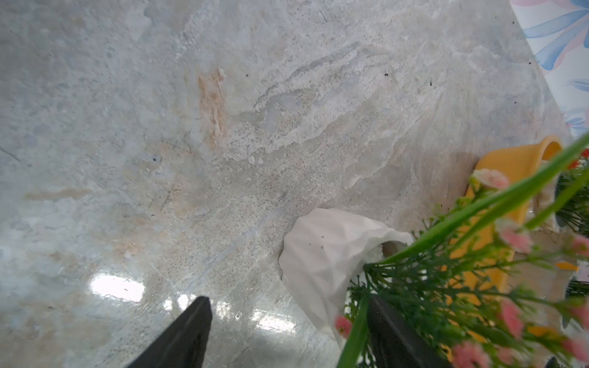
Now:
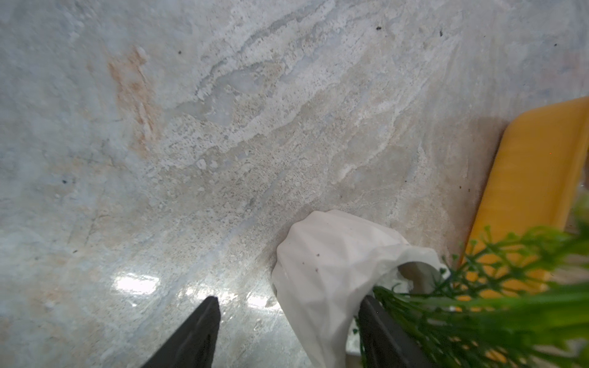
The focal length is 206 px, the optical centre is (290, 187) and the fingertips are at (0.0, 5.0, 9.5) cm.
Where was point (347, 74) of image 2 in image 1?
[361, 105]
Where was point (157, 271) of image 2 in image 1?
[209, 240]
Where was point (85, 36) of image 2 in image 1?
[185, 56]
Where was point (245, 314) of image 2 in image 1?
[269, 287]
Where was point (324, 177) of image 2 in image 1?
[338, 182]
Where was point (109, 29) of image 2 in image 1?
[202, 53]
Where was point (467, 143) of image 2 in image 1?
[448, 170]
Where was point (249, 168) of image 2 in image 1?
[285, 167]
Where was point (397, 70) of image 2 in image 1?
[397, 107]
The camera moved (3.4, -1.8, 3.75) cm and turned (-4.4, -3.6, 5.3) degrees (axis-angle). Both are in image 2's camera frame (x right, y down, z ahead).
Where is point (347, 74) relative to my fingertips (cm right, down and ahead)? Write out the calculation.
Match in image 1: (361, 105)
Lens distortion: small
Corrected for the turn = (361, 105) rotated by (4.4, 3.6, -5.3) degrees = (370, 77)
Disparity in x = 370 - 347 = 23 px
Pixels from centre = 370 - 290 = 80 px
Depth = (focal length * move right - pixels from centre * move ahead) / disparity = (206 * 3.4 - 80 * 3.75) / 23 = (700.4 - 300) / 23 = 400.4 / 23 = 17.4 cm
Right of the camera: about 4.8 cm
Down from the camera: about -8.9 cm
From the fingertips = (right, down, depth) - fingertips = (4.8, -8.9, 17.4) - (0.0, 5.0, 9.5) = (4.8, -13.9, 7.9) cm
Between the fingers? no
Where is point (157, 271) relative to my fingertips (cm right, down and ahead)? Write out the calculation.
Match in image 1: (209, 240)
Lens distortion: small
Corrected for the turn = (209, 240) rotated by (4.4, 3.6, -5.3) degrees = (229, 229)
Disparity in x = 229 - 157 = 72 px
Pixels from centre = 229 - 290 = -61 px
Depth = (focal length * move right - pixels from centre * move ahead) / disparity = (206 * 3.4 - (-61) * 3.75) / 72 = (700.4 - (-228.75)) / 72 = 929.15 / 72 = 12.9 cm
Right of the camera: about -8.3 cm
Down from the camera: about 4.9 cm
From the fingertips = (right, down, depth) - fingertips = (-8.3, 4.9, 12.9) - (0.0, 5.0, 9.5) = (-8.3, -0.1, 3.4) cm
Between the fingers? no
